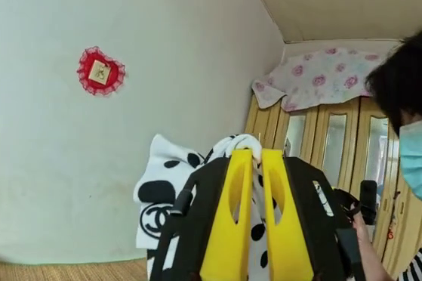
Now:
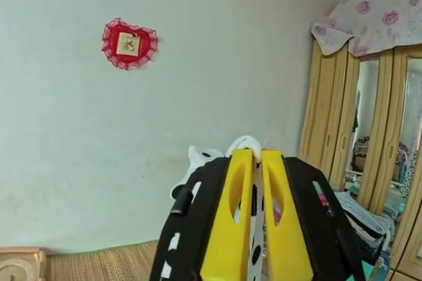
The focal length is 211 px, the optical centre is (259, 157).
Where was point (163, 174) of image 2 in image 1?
[110, 198]
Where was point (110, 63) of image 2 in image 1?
[81, 85]
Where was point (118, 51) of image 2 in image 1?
[90, 76]
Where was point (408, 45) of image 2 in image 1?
[331, 104]
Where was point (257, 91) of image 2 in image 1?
[199, 134]
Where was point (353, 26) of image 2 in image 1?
[287, 86]
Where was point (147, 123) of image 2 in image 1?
[102, 147]
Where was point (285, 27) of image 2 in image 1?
[230, 81]
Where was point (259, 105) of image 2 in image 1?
[200, 146]
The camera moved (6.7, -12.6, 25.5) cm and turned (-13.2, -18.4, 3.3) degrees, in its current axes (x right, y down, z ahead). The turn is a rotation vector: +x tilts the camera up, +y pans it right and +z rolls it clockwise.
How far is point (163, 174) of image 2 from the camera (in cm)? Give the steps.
In image 1: (110, 198)
Lens distortion: too large to triangulate
Depth by eye ≈ 154.4 cm
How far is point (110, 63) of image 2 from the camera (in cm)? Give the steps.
In image 1: (81, 85)
Lens distortion: too large to triangulate
Depth by eye ≈ 110.1 cm
